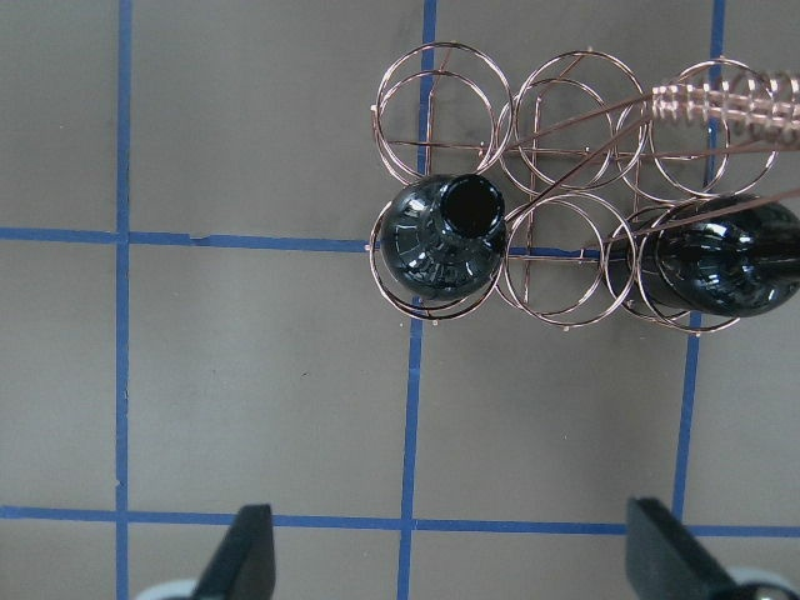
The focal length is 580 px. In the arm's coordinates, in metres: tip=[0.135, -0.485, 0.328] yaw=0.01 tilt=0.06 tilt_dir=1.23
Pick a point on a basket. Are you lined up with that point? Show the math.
Basket: at (738, 100)
Spot straight below the gripper: (411, 353)
Error right in the image ≈ 0.084 m
Error up in the image ≈ 0.114 m
Image right, in the arm's axes = (cos(yaw), sin(yaw)) = (cos(0.01), sin(0.01)) = (1.000, 0.010)
Image up, in the arm's axes = (-sin(yaw), cos(yaw)) = (-0.010, 1.000)
Move = error right × image right + error up × image up = 0.084 × (1.000, 0.010) + 0.114 × (-0.010, 1.000) = (0.083, 0.115) m
Target = tip + move = (0.135, -0.485) + (0.083, 0.115) = (0.218, -0.370) m
Distance to move = √(0.083² + 0.115²) = 0.142 m
Lined up (within 0.02 m)? 0.142 ≥ 0.02, so no
